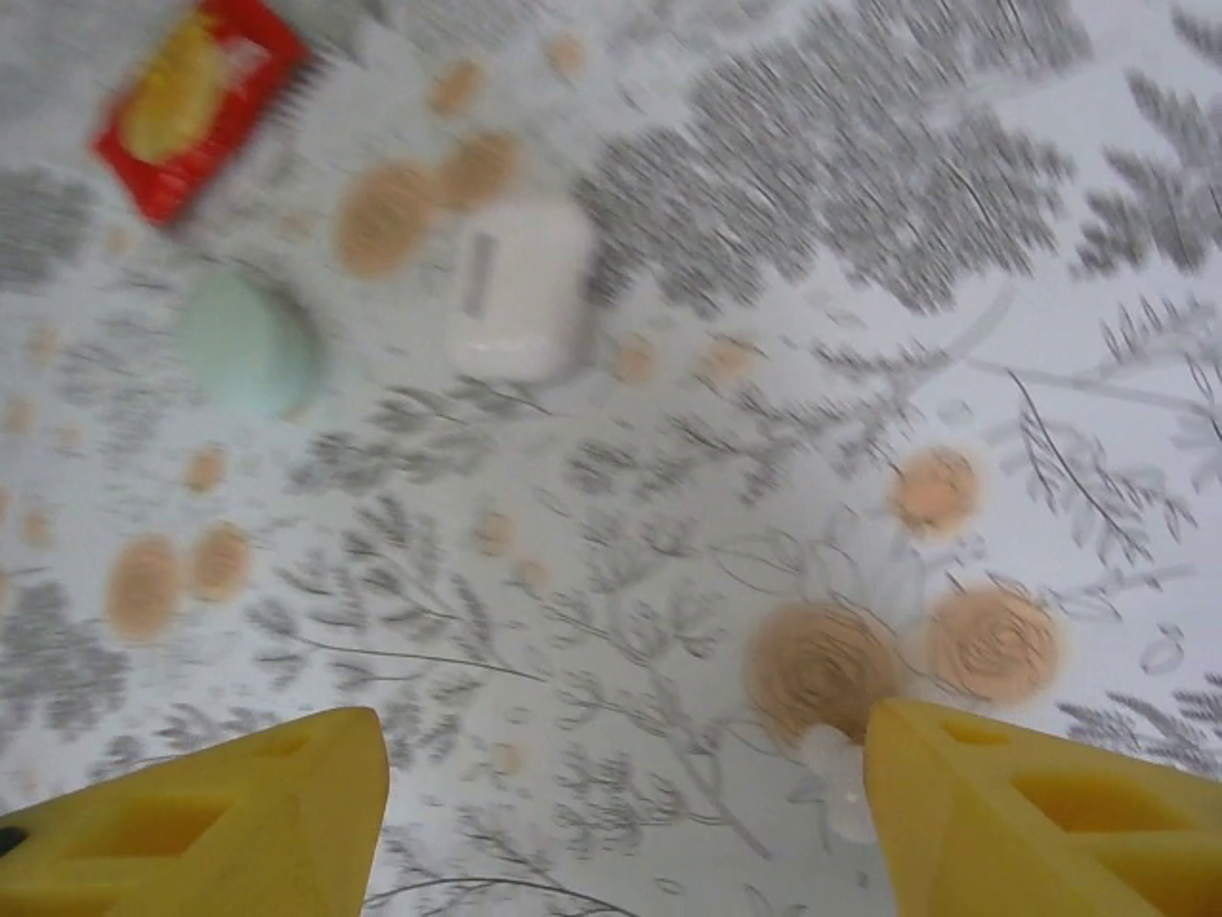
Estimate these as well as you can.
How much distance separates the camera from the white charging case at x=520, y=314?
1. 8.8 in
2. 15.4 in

1.

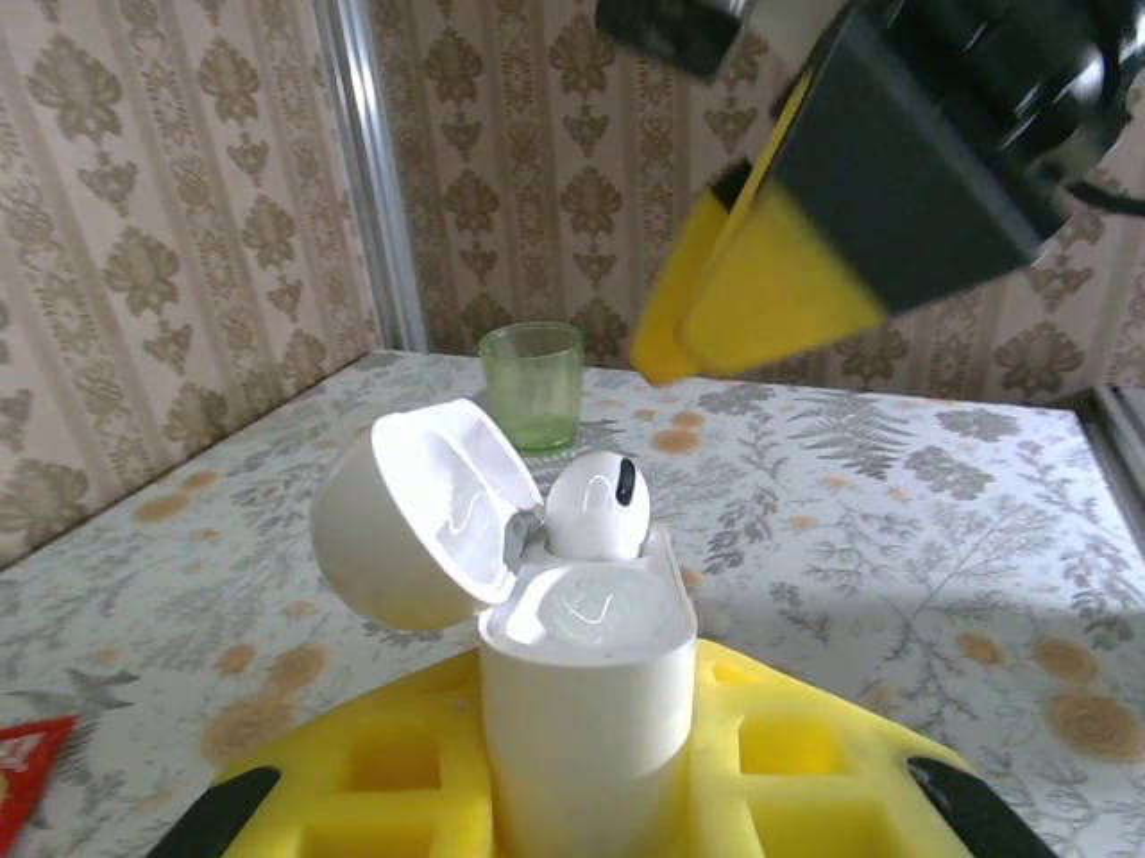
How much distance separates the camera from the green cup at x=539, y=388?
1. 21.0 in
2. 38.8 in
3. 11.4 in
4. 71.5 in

1.

